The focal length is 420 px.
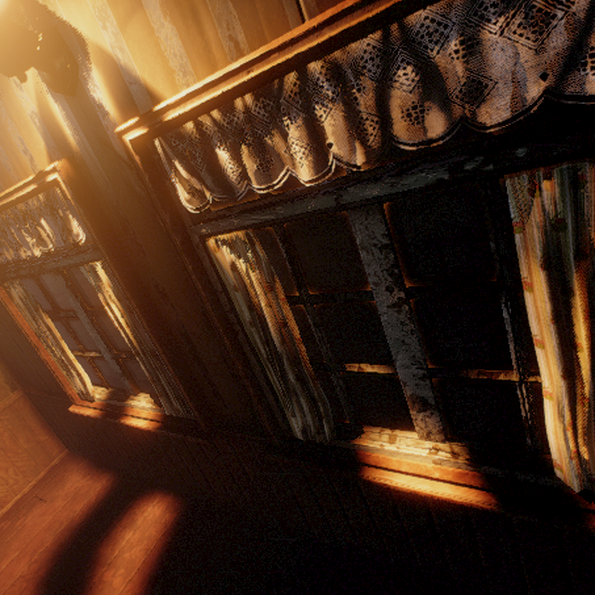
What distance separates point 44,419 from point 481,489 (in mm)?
4059

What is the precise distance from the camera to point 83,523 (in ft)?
10.6

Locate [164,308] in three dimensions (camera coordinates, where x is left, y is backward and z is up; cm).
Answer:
(68, -206, -5)

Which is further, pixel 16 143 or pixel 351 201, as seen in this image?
pixel 16 143

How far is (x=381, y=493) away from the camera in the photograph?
1.99 m

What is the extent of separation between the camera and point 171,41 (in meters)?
1.27

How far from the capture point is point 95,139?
64.8 inches

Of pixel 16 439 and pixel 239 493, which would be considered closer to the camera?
pixel 239 493

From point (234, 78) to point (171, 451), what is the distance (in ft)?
8.32

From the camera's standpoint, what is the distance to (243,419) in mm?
2287

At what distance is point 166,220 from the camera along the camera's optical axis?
1587mm

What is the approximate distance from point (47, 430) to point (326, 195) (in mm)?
4158

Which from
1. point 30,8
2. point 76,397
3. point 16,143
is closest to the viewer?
point 30,8

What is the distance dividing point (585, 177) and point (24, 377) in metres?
4.38

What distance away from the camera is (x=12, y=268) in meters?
2.62

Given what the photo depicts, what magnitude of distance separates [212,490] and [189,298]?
168 cm

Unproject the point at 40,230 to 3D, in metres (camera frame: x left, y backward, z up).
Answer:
(1.38, -2.08, 0.35)

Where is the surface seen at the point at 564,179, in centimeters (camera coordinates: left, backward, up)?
(-58, -101, 26)

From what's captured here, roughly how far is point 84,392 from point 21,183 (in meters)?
1.71

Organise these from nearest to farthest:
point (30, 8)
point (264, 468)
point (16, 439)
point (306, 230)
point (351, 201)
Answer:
point (351, 201)
point (30, 8)
point (264, 468)
point (16, 439)
point (306, 230)

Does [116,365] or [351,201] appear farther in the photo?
[116,365]

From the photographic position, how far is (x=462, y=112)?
1007 millimetres

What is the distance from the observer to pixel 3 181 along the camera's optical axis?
2.12m
